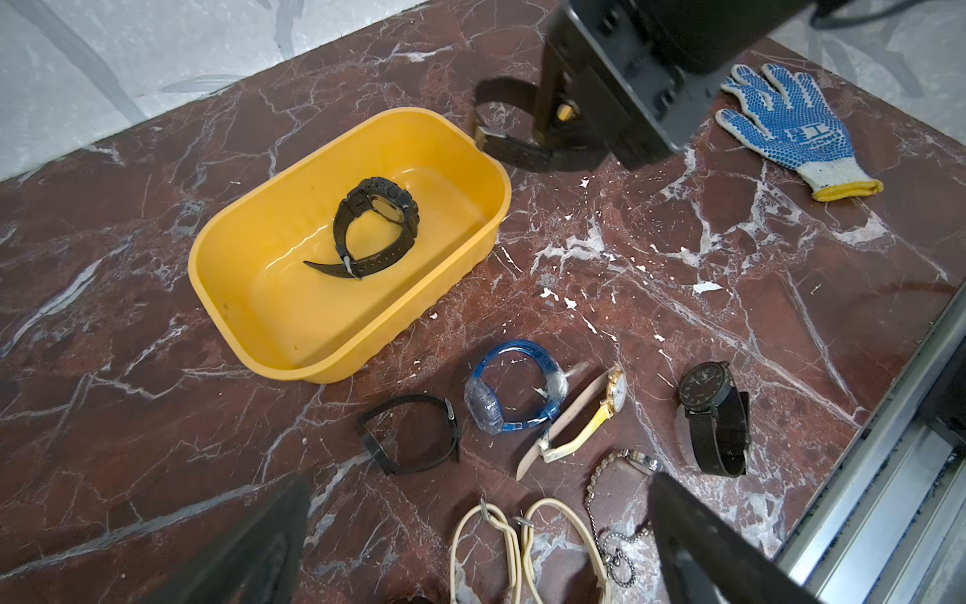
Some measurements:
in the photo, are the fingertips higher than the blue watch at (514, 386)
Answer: no
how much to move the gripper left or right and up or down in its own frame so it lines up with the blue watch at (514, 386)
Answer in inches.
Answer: right by 1.1 inches, down by 4.0 inches
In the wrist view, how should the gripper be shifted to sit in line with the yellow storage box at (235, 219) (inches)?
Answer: left by 8.0 inches, up by 0.7 inches
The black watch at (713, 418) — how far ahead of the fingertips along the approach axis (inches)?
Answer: approximately 4.8 inches
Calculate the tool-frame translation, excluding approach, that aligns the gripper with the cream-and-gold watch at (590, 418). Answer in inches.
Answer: right by 3.5 inches, down by 4.6 inches
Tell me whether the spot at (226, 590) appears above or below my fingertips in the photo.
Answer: below
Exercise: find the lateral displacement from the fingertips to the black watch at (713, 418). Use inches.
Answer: right by 6.7 inches
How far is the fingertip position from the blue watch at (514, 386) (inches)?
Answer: approximately 7.6 inches
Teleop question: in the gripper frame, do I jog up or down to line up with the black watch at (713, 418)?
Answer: down
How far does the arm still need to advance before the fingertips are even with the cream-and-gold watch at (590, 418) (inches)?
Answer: approximately 5.6 inches
